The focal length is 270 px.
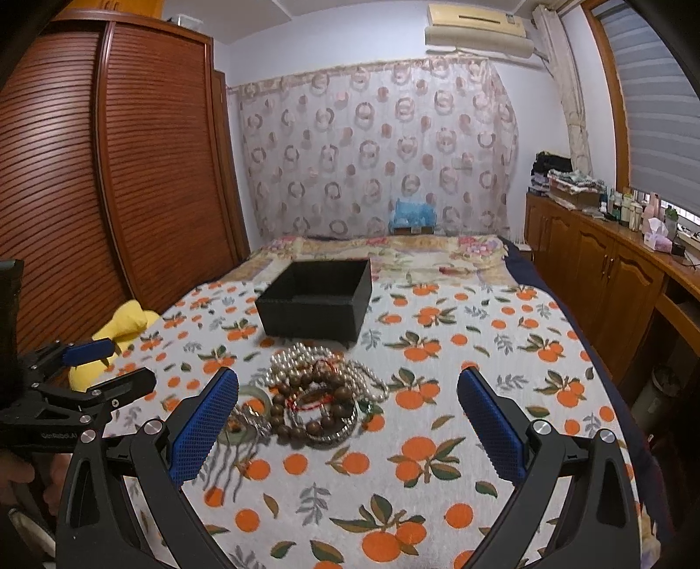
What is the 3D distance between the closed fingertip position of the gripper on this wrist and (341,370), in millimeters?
159

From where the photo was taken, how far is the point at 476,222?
1.96 m

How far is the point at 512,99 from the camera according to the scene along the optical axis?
1.41 m

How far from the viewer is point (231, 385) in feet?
0.34

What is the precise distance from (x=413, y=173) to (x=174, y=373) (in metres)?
2.10

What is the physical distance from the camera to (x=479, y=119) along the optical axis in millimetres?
1575

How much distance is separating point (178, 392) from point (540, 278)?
4.163ft

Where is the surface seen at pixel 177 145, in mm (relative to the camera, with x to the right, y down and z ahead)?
(-783, -686, 906)

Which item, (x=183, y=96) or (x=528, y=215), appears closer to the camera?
(x=183, y=96)

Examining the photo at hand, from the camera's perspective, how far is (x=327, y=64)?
1.59 metres

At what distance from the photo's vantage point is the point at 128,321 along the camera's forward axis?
56.1 centimetres

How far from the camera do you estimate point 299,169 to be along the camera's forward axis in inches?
81.39

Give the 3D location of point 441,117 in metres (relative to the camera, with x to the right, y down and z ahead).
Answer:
(0.715, -1.371, 1.657)

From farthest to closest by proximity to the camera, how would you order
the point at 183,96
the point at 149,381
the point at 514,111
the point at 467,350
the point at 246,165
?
1. the point at 246,165
2. the point at 514,111
3. the point at 183,96
4. the point at 467,350
5. the point at 149,381

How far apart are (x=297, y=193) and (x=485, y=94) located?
1.80 meters

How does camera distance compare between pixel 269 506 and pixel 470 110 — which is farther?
pixel 470 110

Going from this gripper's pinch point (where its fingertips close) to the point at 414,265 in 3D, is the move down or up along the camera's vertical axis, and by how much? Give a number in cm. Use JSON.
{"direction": "up", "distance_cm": 17.5}

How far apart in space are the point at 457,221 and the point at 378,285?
73.25 inches

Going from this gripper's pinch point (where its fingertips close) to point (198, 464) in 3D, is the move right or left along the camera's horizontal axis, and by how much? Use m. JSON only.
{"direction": "left", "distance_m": 0.052}

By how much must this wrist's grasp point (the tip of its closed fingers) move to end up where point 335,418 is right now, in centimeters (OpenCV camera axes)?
(-1.3, 6.8, 8.4)

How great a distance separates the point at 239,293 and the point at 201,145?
1.10 metres

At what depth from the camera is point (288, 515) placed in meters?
0.15

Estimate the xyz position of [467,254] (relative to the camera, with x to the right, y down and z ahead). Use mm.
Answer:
(605, -207, 1266)

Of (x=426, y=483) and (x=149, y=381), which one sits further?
(x=426, y=483)

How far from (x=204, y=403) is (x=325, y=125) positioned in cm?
226.6

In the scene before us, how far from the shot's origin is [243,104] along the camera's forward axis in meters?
1.83

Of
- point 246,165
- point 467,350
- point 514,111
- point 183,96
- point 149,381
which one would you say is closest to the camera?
point 149,381
